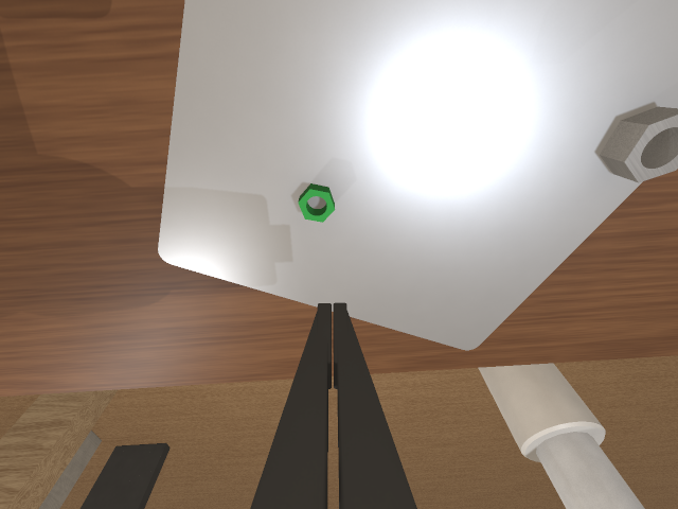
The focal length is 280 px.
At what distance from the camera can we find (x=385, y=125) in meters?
0.15

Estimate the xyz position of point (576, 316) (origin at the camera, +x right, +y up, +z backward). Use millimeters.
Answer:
(200, -52, -239)

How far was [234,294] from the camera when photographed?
0.21 m

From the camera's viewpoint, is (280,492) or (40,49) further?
(40,49)

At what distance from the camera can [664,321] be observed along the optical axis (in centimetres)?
24.6

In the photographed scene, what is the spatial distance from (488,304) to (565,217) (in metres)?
0.08

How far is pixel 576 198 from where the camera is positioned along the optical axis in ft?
0.59

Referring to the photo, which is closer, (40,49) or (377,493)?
(377,493)

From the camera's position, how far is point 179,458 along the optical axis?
2114 mm

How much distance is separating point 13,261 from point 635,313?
1.560 ft

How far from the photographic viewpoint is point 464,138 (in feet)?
0.52

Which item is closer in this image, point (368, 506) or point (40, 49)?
point (368, 506)

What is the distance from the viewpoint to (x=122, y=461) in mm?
1897

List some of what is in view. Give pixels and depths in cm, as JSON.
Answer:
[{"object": "nut", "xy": [317, 212], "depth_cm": 17.5}]

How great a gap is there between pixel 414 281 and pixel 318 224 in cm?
8.6

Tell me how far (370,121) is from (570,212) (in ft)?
0.48

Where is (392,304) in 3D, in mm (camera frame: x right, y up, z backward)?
(42, -40, -225)

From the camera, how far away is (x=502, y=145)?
162 mm
